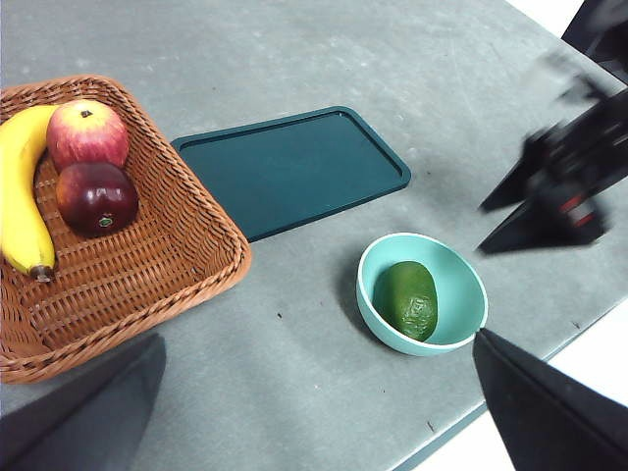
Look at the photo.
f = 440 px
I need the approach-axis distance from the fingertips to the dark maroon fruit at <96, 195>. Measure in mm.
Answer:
Roughly 251mm
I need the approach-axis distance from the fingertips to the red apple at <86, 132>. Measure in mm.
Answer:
Roughly 294mm
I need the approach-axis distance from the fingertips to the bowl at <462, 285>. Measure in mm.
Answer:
Roughly 275mm
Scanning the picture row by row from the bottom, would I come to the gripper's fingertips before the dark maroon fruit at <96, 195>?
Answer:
Yes
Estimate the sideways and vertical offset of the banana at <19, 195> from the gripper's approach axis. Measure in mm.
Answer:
Left 249mm / down 27mm
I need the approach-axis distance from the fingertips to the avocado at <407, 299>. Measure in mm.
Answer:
Roughly 243mm
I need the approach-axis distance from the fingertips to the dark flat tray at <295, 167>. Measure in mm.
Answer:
Roughly 418mm
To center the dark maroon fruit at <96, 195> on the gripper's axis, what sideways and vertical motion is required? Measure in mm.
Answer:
Left 186mm / down 27mm
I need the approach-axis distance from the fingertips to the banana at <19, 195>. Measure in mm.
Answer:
Roughly 251mm
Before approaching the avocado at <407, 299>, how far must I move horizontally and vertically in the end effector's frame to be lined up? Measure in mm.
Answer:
Right 75mm / down 119mm
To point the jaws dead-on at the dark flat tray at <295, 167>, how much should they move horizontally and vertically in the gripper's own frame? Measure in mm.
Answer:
Left 32mm / down 37mm
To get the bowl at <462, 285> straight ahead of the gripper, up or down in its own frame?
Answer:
Down
